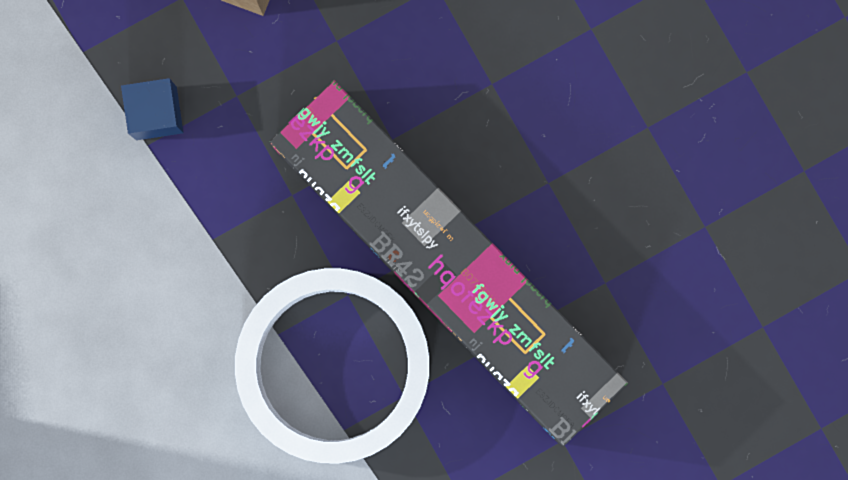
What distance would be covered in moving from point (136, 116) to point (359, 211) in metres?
0.124

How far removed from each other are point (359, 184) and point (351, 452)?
13.3cm

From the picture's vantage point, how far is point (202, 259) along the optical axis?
847mm

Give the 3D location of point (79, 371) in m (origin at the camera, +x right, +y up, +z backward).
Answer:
(-0.177, -0.067, -0.842)

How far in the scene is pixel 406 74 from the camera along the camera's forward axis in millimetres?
855

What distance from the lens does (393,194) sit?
811 mm

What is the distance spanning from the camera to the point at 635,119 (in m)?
0.853

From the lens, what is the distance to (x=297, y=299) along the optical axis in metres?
0.830

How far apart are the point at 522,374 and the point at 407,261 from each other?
79mm

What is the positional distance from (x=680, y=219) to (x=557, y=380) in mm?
113

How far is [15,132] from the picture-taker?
0.852 m

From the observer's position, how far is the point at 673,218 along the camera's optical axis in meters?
0.849

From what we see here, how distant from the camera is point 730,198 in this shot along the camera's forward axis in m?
0.850

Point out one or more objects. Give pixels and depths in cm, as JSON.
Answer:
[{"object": "box", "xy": [448, 263], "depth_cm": 80.9}]

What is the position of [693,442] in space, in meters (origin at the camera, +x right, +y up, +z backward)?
(0.138, -0.104, -0.840)
